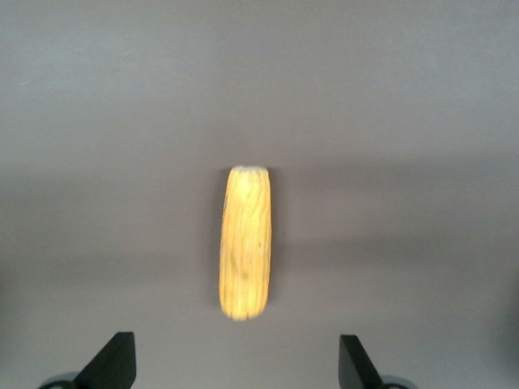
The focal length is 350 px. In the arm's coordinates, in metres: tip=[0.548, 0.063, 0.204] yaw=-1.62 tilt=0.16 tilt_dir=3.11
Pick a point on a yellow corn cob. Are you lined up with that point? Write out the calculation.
Yellow corn cob: at (246, 230)
Spot straight below the gripper: (248, 234)
Gap right in the picture ≈ -0.002 m
Gap up in the picture ≈ 0.003 m
Picture right, in the arm's axes = (cos(yaw), sin(yaw)) = (cos(-1.62), sin(-1.62)) = (-0.049, -0.999)
Picture up, in the arm's axes = (-sin(yaw), cos(yaw)) = (0.999, -0.049)
Move = gap right * picture right + gap up * picture up = -0.002 * (-0.049, -0.999) + 0.003 * (0.999, -0.049) = (0.003, 0.002) m
Target = tip + move = (0.548, 0.063) + (0.003, 0.002) = (0.551, 0.065) m
Length of the move = sqrt(0.003^2 + 0.002^2) = 0.004 m
Lined up (within 0.02 m)? 0.004 < 0.02, so yes
